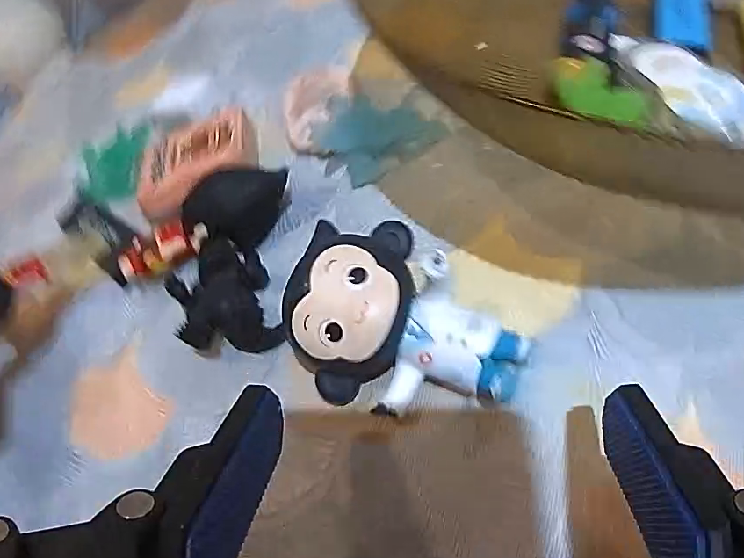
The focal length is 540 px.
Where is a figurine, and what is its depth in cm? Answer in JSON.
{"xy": [356, 317], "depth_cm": 13.6}
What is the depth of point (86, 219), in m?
0.229
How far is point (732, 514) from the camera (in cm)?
6.6
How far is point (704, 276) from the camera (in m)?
0.155
